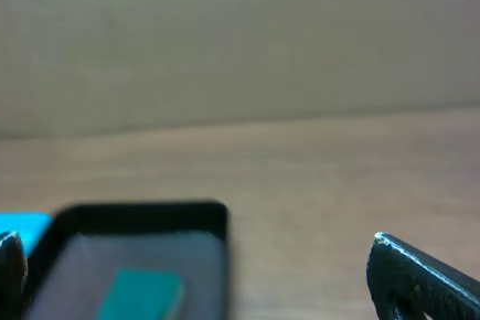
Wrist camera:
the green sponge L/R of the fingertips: Left.
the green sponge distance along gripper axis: 4.9 inches.
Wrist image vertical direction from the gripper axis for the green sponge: Down.
